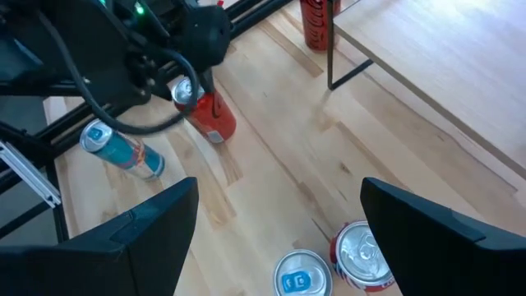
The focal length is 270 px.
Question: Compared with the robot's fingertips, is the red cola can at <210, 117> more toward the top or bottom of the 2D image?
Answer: top

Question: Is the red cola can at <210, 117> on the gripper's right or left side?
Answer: left

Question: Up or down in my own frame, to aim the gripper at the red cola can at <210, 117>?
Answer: down

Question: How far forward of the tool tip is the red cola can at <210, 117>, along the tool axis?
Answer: about 29.8 centimetres

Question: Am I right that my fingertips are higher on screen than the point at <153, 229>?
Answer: yes

